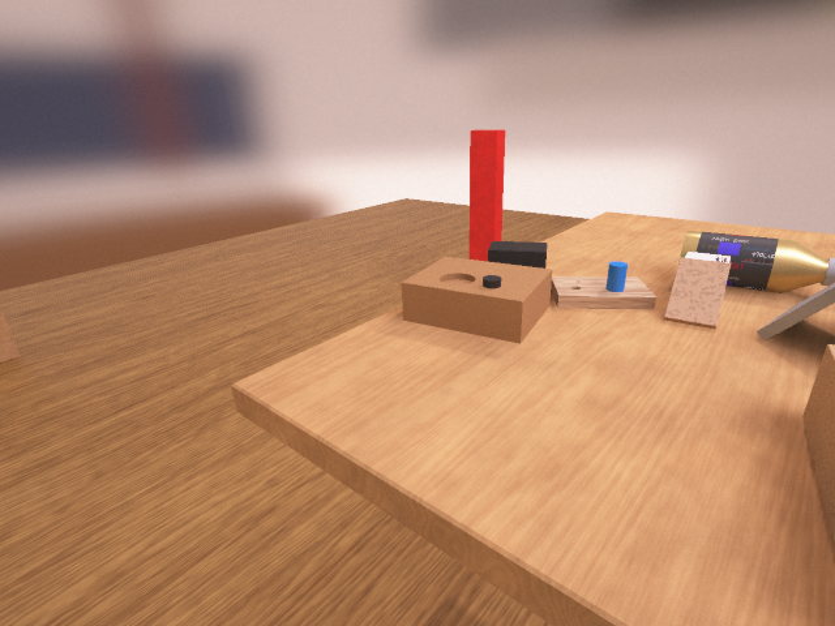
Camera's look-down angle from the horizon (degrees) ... 23
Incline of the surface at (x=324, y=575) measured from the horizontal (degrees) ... 0
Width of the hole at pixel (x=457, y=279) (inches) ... 1.5
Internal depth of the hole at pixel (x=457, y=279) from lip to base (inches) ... 0.3
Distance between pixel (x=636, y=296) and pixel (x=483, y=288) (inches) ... 6.9
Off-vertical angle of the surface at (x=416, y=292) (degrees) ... 1
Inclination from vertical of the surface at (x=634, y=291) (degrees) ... 88
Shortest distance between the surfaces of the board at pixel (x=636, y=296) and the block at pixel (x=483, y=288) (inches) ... 0.3
